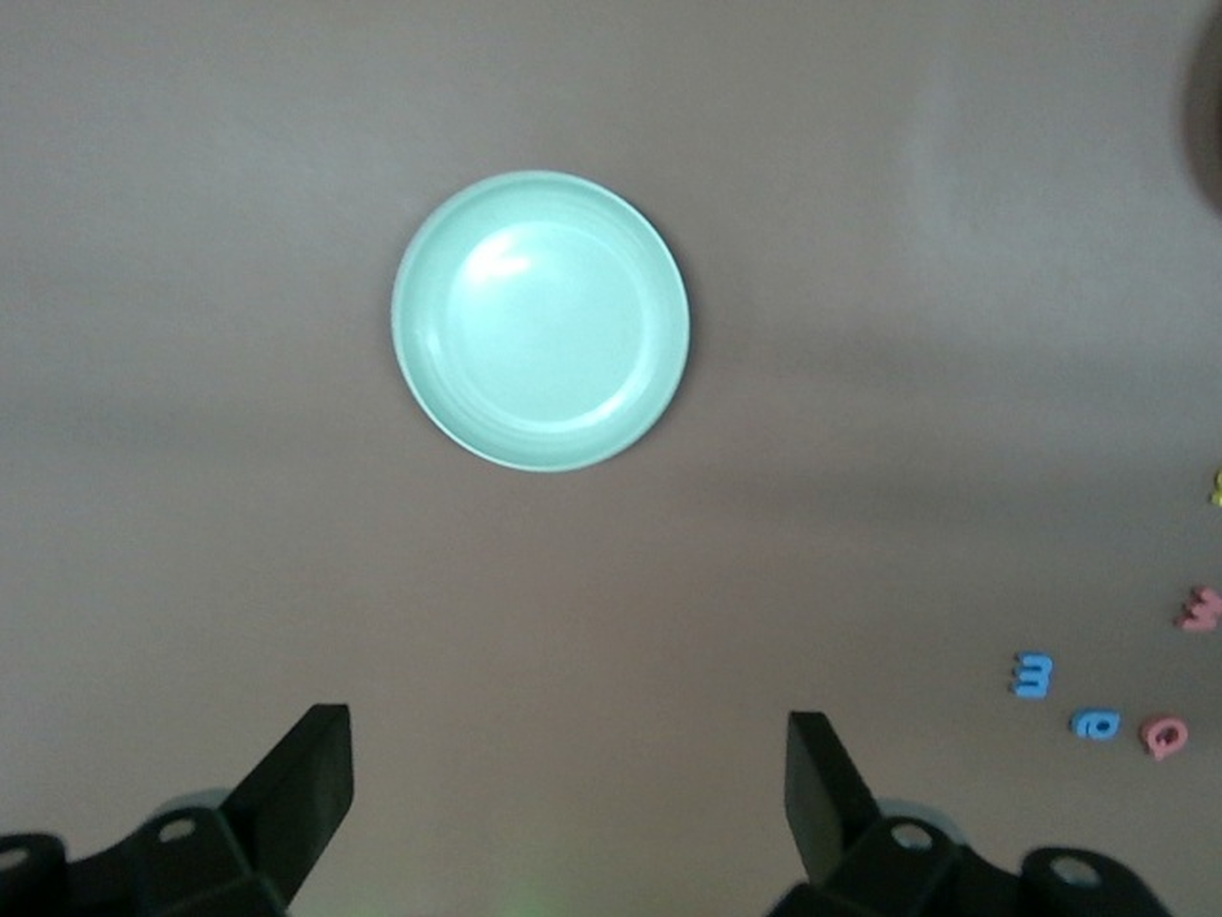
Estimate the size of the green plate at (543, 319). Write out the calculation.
True size: about 20.0 cm
Edges: (541, 172), (541, 470)
Apparent size = 470 - 172 = 298 px
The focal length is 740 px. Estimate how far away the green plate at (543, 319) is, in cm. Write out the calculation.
Distance from the camera = focal length * true size / apparent size = 740 * 20.0 / 298 = 49.7 cm
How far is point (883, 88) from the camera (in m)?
0.485
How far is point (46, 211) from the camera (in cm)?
50.8
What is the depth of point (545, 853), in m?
0.646
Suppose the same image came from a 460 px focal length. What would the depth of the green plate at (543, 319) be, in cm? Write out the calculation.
Distance from the camera = focal length * true size / apparent size = 460 * 20.0 / 298 = 30.9 cm
